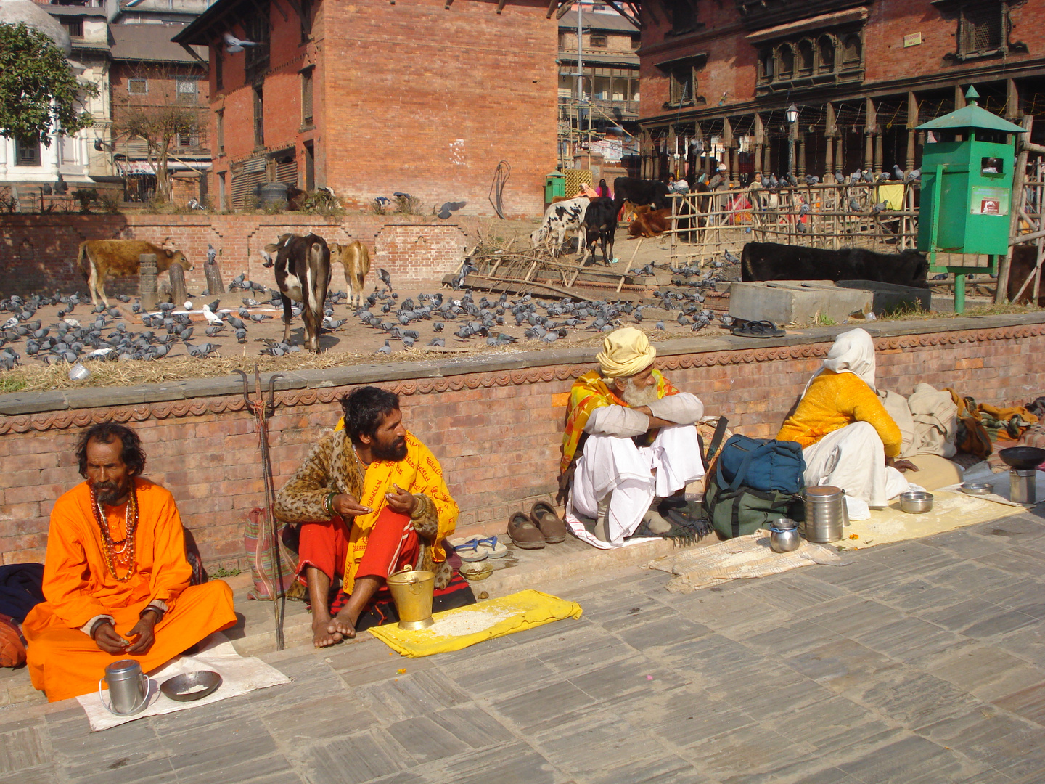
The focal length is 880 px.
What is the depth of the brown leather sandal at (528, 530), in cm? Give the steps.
Opposite edges: (511, 514), (541, 548)
Actual span ≈ 28.1 cm
Apparent span = sqrt((541 - 511)^2 + (548 - 514)^2) = 45 px
Distance = focal length * actual span / apparent span = 880 * 28.1 / 45 = 549.5 cm
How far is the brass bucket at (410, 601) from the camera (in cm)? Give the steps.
Opposite edges: (410, 564), (410, 630)
Actual span ≈ 32.6 cm
Apparent span = 630 - 564 = 66 px
Distance = focal length * actual span / apparent span = 880 * 32.6 / 66 = 434.7 cm
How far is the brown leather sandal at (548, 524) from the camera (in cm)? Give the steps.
Opposite edges: (536, 501), (562, 541)
Actual span ≈ 30.3 cm
Apparent span = sqrt((562 - 536)^2 + (541 - 501)^2) = 48 px
Distance = focal length * actual span / apparent span = 880 * 30.3 / 48 = 555.5 cm
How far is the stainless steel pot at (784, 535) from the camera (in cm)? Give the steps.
Opposite edges: (785, 517), (785, 552)
Actual span ≈ 20.9 cm
Apparent span = 552 - 517 = 35 px
Distance = focal length * actual span / apparent span = 880 * 20.9 / 35 = 525.5 cm
